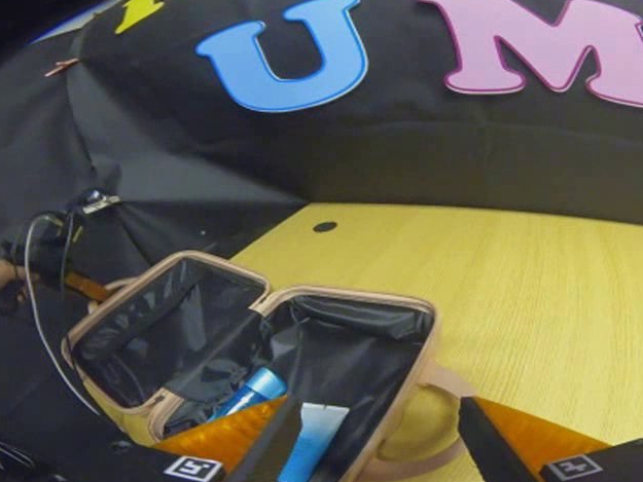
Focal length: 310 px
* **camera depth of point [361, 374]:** 31.1 centimetres.
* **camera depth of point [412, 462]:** 19.0 centimetres.
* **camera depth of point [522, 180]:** 47.5 centimetres.
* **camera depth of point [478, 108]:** 41.8 centimetres.
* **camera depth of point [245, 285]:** 46.0 centimetres.
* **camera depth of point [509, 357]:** 26.7 centimetres.
